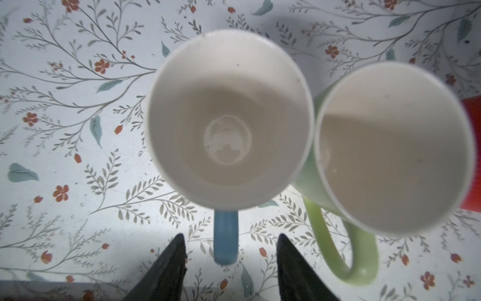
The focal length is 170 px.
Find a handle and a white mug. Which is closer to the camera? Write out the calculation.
Handle: at (226, 220), depth: about 8.7 cm
White mug: at (229, 122), depth: about 18.2 cm
Comparison: 8.7 < 18.2
Closer: handle
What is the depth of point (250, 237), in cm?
17.8
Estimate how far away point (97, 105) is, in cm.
18.2
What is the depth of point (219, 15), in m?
0.193
